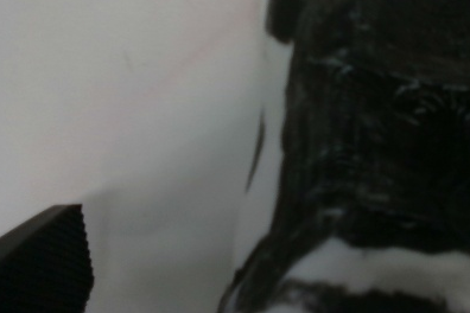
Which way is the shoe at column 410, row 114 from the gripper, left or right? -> Right.
